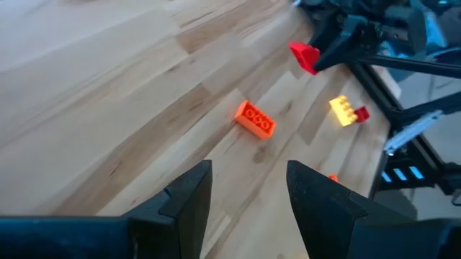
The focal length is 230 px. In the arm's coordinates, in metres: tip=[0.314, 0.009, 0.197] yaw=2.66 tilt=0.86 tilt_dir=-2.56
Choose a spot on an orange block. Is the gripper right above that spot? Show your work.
Orange block: at (250, 117)
Spot straight below the gripper: (153, 203)
Error right in the image ~ 0.129 m
Error up in the image ~ 0.134 m
Image right, in the arm's axes = (cos(yaw), sin(yaw)) = (cos(2.66), sin(2.66)) = (-0.886, 0.463)
Image up, in the arm's axes = (-sin(yaw), cos(yaw)) = (-0.463, -0.886)
Move = error right * image right + error up * image up = 0.129 * (-0.886, 0.463) + 0.134 * (-0.463, -0.886) = (-0.176, -0.059) m
New position = tip + move = (0.314, 0.009) + (-0.176, -0.059) = (0.138, -0.050) m
Distance to move = sqrt((-0.176)**2 + (-0.059)**2) = 0.186 m
Lined up (within 0.02 m)? 0.186 >= 0.02, so no
